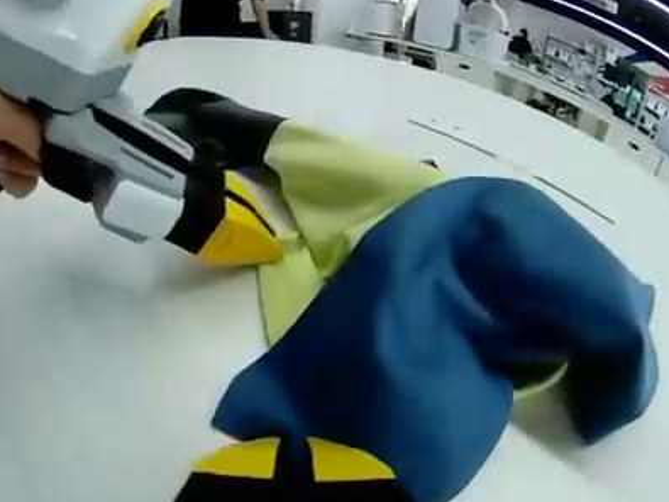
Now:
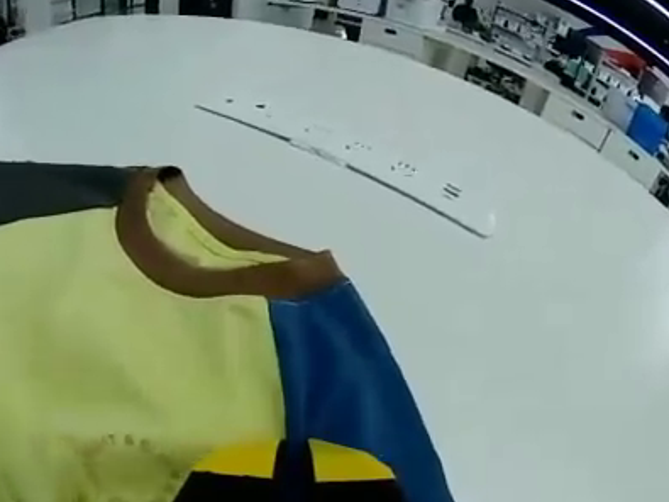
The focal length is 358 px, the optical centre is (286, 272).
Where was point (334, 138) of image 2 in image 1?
[513, 156]
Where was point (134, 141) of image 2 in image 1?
[389, 138]
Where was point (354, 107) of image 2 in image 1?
[507, 136]
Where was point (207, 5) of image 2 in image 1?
[289, 34]
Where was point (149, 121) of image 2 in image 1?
[384, 126]
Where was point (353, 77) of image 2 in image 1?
[486, 111]
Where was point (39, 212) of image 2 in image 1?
hidden
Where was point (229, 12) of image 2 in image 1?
[310, 42]
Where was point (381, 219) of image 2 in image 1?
[566, 207]
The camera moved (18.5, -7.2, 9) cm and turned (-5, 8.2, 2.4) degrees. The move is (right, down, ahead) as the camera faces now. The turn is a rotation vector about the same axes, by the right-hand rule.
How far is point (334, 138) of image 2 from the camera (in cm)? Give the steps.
In image 1: (513, 156)
Lens distortion: too large to triangulate
Depth by eye: about 30.9 cm
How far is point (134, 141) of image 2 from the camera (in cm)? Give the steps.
In image 1: (389, 138)
Lens distortion: too large to triangulate
Depth by eye: about 27.2 cm
